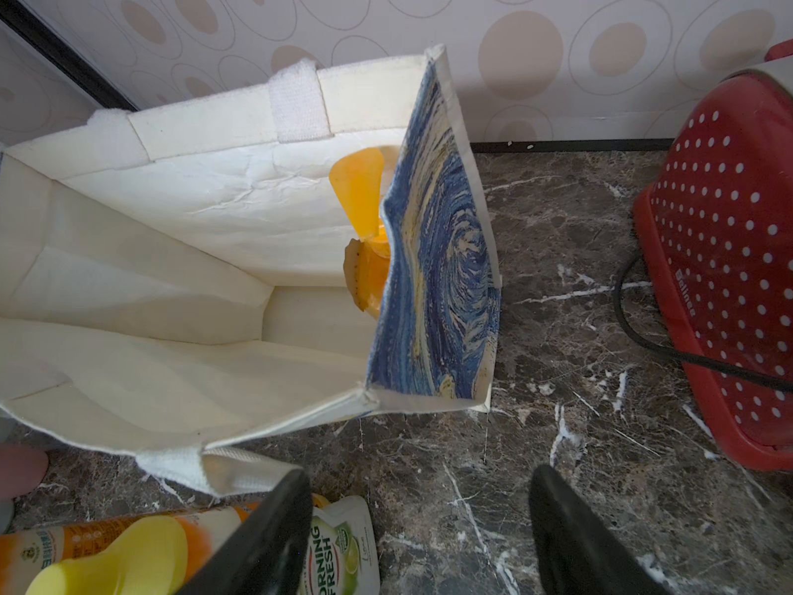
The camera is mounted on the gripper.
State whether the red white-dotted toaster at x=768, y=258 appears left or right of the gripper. To reach the red white-dotted toaster at x=768, y=258, the hand has to go right.
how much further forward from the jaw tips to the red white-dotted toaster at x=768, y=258 The red white-dotted toaster at x=768, y=258 lies ahead of the gripper tips, along the gripper axis, by 14.0 cm.
